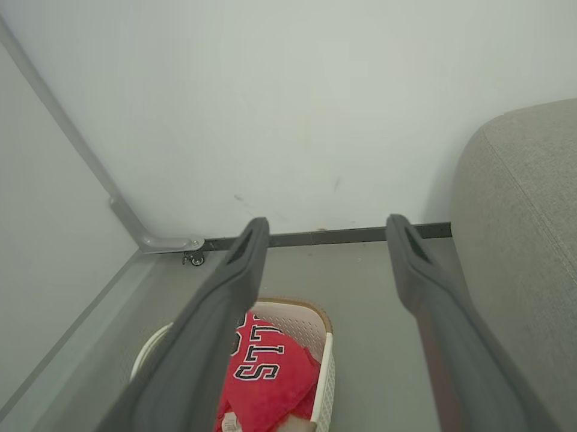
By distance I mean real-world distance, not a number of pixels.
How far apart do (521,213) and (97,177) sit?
2.896 ft

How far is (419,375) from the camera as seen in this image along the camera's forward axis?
1.587 ft

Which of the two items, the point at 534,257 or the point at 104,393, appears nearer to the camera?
the point at 534,257

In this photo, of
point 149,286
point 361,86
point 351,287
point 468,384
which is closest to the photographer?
point 468,384

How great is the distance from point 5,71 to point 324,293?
0.81 m

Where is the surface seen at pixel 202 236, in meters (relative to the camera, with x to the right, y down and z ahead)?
(-0.247, 0.059, 0.881)

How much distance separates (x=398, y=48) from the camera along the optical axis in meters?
0.46

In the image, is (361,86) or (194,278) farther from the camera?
(194,278)

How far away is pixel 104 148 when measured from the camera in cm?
75.0

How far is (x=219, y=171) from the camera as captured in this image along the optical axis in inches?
28.25

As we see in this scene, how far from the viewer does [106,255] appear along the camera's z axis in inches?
31.02

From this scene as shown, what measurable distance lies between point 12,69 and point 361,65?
2.305 feet

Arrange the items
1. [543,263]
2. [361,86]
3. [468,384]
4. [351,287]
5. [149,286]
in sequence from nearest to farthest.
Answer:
[468,384] → [543,263] → [361,86] → [351,287] → [149,286]

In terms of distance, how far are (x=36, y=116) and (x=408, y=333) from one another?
0.89 m

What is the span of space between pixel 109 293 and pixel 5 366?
246 mm

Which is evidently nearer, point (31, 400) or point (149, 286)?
point (31, 400)

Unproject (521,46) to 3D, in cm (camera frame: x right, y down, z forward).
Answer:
(35.3, -25.8, 41.0)

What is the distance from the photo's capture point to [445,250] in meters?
0.66

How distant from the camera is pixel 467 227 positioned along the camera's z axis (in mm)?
415

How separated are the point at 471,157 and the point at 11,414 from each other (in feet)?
3.12

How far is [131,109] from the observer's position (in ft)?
2.17

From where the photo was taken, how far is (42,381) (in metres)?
0.63

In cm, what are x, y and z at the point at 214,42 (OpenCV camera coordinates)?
(-13.1, -30.8, 52.8)
